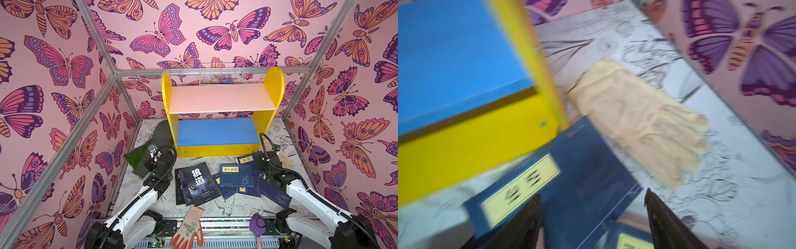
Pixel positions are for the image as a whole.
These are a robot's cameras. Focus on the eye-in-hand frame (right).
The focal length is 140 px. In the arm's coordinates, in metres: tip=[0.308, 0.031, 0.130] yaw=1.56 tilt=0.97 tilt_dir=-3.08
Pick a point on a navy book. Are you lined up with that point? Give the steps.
Navy book: at (581, 161)
Going straight down, the gripper lands at: (599, 201)
Offset right in the picture ≈ -0.025 m
Offset up in the picture ≈ 0.048 m
Picture right, in the arm's axes = (cos(yaw), sin(yaw)) = (cos(1.56), sin(1.56)) = (0.011, 1.000)
Picture up, in the arm's axes = (-sin(yaw), cos(yaw)) = (-1.000, 0.011)
Move = offset right × picture right + offset up × picture up = -0.025 × (0.011, 1.000) + 0.048 × (-1.000, 0.011) = (-0.048, -0.024) m
Target = tip + move = (0.308, 0.031) + (-0.048, -0.024) = (0.260, 0.007) m
Distance to move = √((-0.048)² + (-0.024)²) = 0.054 m
Lined up (within 0.02 m)? 0.054 ≥ 0.02, so no
